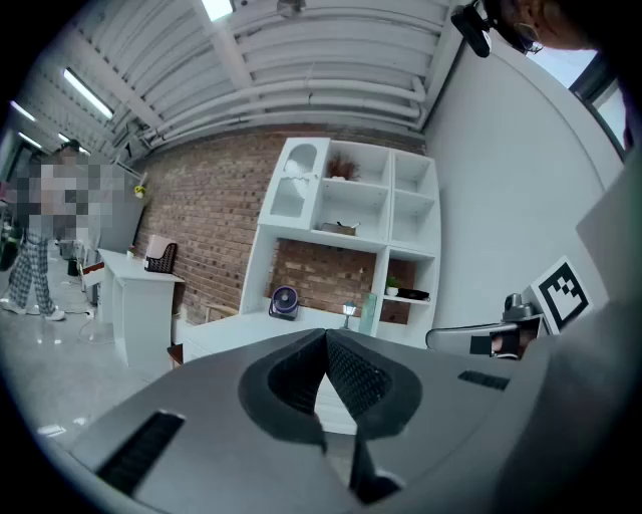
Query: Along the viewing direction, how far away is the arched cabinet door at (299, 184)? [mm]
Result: I'd say 806 mm.
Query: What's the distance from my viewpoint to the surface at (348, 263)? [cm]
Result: I'd say 102.2 cm.
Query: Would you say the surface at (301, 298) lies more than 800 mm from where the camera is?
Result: yes
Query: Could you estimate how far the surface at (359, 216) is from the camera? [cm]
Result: The camera is 100.1 cm from the surface at (359, 216).
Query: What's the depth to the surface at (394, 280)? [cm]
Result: The camera is 73.9 cm from the surface at (394, 280).
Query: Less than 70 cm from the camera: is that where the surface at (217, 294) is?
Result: no
